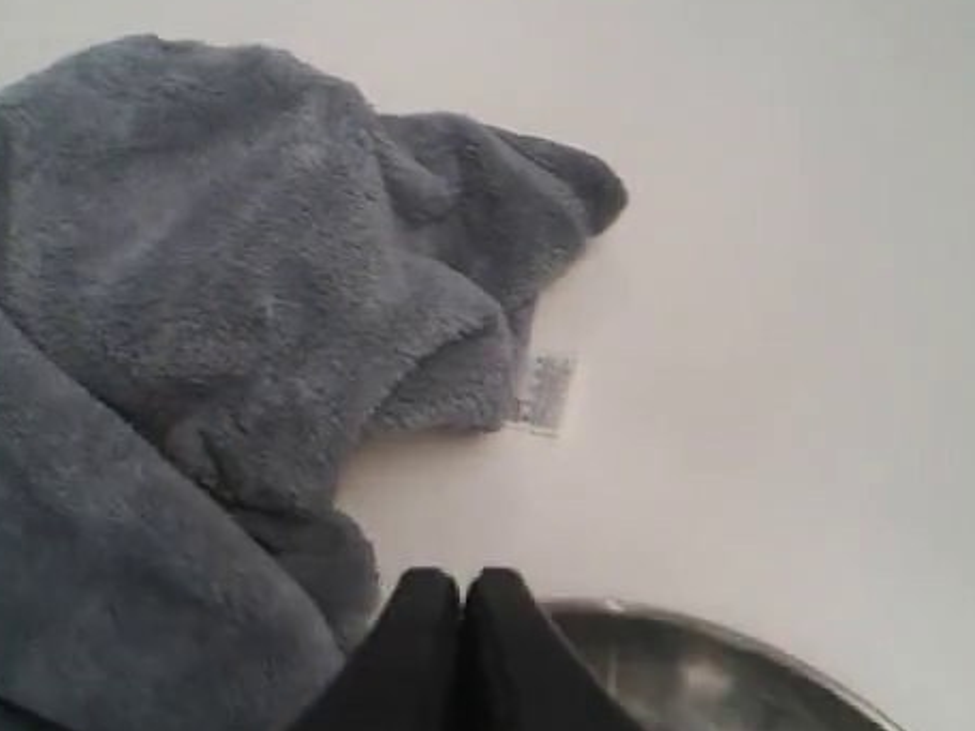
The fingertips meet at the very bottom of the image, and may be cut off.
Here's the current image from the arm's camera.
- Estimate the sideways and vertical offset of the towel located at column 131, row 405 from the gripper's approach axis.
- 8.6 centimeters to the left / 2.7 centimeters down.
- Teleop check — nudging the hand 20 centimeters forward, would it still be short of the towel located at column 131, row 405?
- No.
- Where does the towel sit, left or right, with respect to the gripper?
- Left.
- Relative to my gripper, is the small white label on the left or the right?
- Right.
